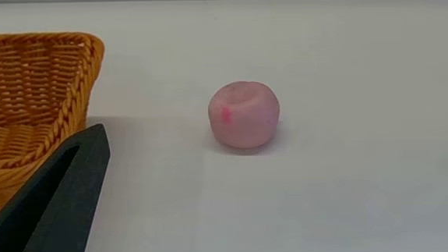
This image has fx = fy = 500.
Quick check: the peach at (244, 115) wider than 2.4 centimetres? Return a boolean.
True
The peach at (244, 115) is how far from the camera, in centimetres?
40.1 centimetres.
